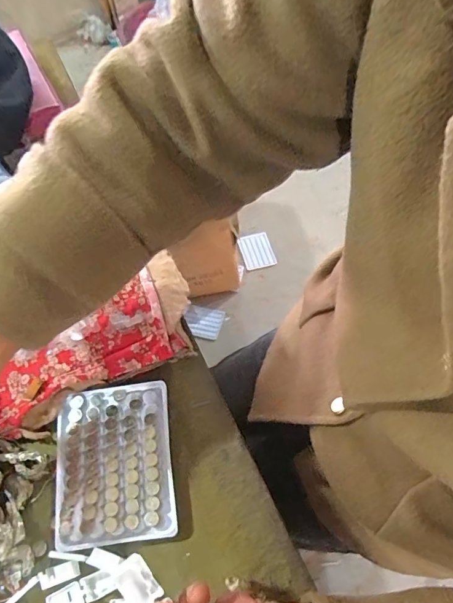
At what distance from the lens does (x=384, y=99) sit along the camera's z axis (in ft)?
0.699

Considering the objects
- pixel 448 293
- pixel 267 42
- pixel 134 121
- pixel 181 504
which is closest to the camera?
pixel 448 293

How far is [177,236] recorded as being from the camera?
303 millimetres

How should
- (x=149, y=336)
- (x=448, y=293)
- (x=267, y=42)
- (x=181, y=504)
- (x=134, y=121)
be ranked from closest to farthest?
1. (x=448, y=293)
2. (x=267, y=42)
3. (x=134, y=121)
4. (x=181, y=504)
5. (x=149, y=336)

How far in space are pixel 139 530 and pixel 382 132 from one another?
0.956 feet

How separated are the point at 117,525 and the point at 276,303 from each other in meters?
0.996

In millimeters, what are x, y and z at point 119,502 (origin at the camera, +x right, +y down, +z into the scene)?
(-83, 160, 292)

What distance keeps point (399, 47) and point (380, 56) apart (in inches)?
0.41

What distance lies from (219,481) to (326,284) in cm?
23.9

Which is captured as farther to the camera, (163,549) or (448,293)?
(163,549)

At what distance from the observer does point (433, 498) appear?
315 millimetres

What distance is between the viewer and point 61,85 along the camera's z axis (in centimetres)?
61.1

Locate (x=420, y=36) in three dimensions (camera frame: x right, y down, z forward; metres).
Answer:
(0.075, -0.096, 0.192)

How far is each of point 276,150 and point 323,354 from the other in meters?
0.195

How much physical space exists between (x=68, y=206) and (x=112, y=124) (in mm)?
54

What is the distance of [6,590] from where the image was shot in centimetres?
26.3

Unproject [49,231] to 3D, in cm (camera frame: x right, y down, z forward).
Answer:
(-9.8, -3.2, 24.6)

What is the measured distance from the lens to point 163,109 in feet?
0.899

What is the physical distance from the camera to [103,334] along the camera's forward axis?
0.376 metres

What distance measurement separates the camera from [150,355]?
36.4 centimetres

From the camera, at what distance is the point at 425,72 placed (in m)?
0.195

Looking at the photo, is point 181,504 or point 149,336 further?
point 149,336
